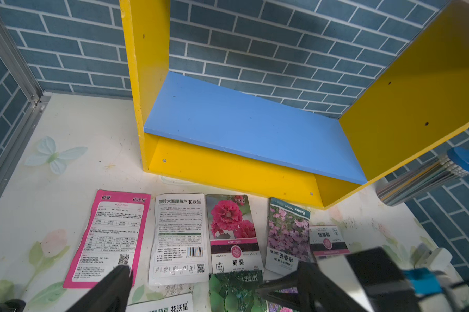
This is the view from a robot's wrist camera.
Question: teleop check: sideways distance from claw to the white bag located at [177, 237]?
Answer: 0.075 m left

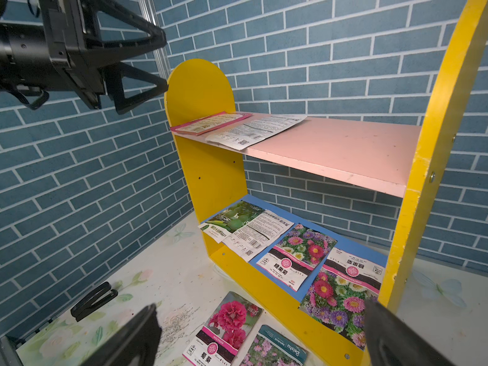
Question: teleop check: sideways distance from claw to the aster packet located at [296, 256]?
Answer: 0.093 m right

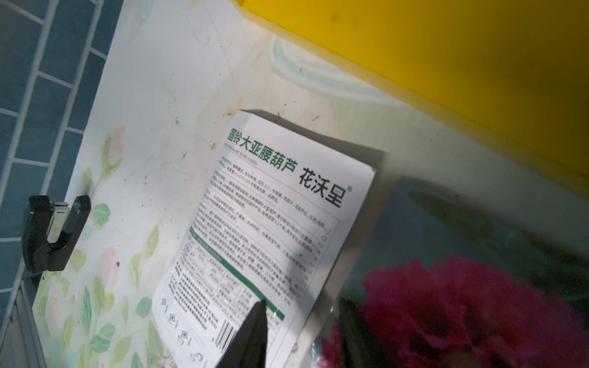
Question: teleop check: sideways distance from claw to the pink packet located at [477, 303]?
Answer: 0.068 m right

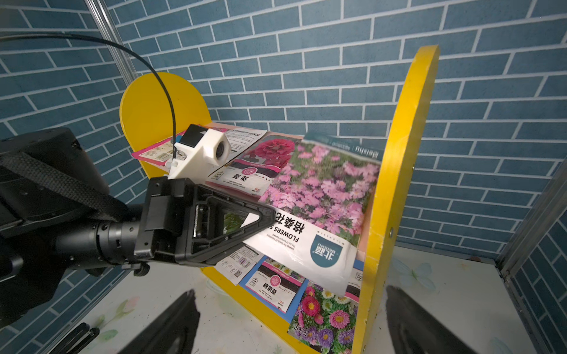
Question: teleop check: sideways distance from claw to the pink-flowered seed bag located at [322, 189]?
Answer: 0.039 m right

